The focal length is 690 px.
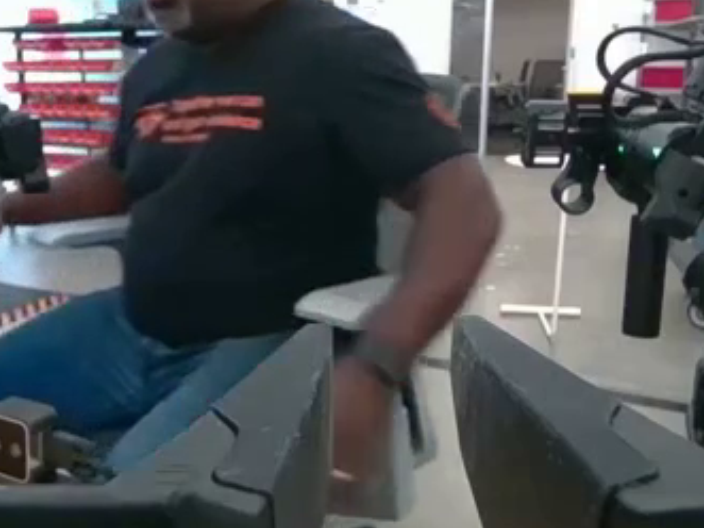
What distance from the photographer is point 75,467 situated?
18.20 inches

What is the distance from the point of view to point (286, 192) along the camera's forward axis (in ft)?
2.346

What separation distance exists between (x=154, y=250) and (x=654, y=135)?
526 millimetres

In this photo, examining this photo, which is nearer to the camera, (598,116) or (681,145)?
(681,145)

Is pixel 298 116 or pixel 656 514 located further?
pixel 298 116

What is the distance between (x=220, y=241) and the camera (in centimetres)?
74.1

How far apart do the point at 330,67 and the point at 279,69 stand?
5.5cm

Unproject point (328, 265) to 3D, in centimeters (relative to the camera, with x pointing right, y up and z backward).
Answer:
(-2.6, 0.0, -75.3)

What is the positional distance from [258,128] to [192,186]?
10.1cm

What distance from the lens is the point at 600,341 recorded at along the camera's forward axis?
7.749 ft

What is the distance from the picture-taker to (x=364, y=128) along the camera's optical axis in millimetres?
669

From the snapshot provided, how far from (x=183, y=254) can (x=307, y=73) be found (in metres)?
0.239

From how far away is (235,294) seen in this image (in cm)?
74.9

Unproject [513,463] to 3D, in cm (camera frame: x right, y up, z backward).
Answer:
(1.8, -2.2, -7.9)

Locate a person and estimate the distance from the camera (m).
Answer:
(262, 156), 0.704 m

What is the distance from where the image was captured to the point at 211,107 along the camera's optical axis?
0.726 meters

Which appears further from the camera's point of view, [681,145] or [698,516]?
[681,145]

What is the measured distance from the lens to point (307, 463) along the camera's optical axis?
0.078m
